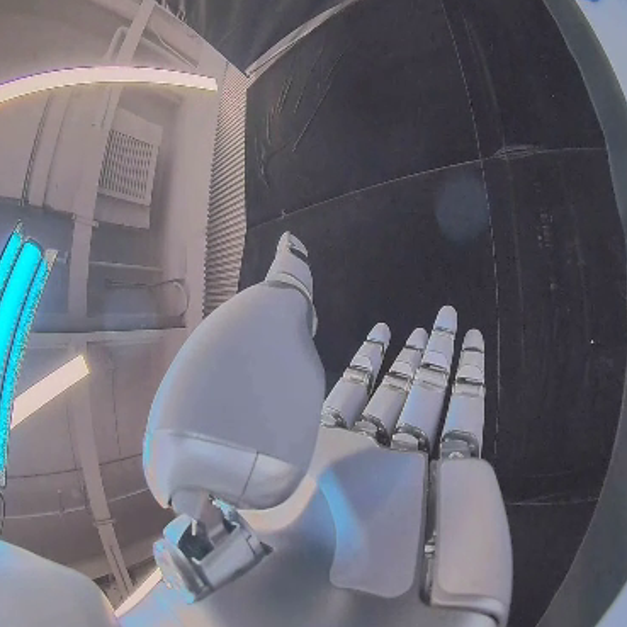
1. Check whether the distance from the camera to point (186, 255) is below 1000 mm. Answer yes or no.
no
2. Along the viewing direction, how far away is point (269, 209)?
about 989 mm
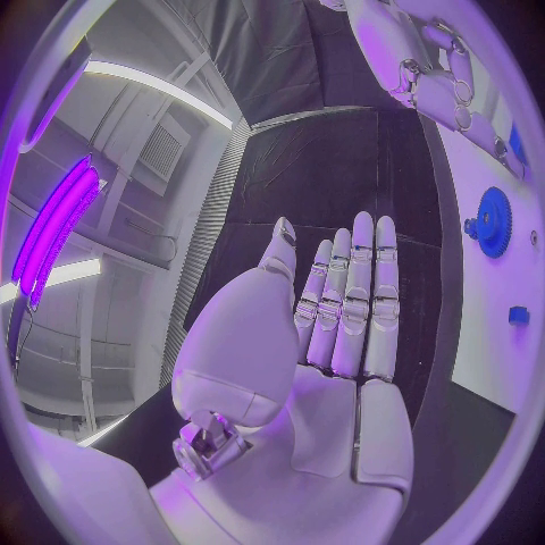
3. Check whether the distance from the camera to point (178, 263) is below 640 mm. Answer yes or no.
no
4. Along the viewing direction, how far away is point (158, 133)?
about 1356 mm
